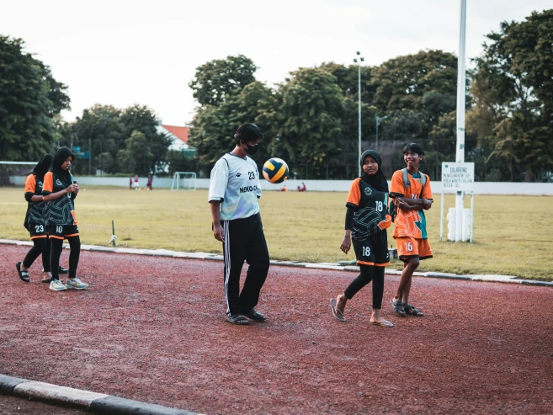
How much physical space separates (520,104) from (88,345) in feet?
185

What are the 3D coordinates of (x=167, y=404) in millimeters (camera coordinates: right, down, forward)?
(-716, 1289, 4415)

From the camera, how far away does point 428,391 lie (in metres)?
4.74

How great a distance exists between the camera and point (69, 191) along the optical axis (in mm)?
8802

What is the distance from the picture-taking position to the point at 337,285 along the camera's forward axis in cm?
960

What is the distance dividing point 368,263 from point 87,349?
9.40 ft

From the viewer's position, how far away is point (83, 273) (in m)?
10.6

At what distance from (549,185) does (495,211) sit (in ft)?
85.3

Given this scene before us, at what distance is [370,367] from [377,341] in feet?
3.08

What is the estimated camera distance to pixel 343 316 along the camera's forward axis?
288 inches

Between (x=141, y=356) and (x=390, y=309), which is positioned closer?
(x=141, y=356)

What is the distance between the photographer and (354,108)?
68409 millimetres

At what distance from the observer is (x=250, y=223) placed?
6983 mm

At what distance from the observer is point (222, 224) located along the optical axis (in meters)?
7.05

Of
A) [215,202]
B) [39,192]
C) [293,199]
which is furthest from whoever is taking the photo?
[293,199]

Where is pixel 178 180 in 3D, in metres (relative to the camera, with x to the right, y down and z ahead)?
(-10.14, -2.80, 70.12)

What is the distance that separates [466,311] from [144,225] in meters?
13.6

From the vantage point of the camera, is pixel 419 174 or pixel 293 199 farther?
pixel 293 199

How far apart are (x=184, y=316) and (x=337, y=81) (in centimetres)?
7398

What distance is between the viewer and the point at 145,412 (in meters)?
4.20

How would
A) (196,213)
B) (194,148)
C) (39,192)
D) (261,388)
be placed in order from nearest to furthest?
(261,388) < (39,192) < (196,213) < (194,148)

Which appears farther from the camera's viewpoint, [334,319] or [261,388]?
[334,319]

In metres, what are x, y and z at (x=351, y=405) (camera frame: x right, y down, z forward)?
(0.49, 1.29, 4.43)
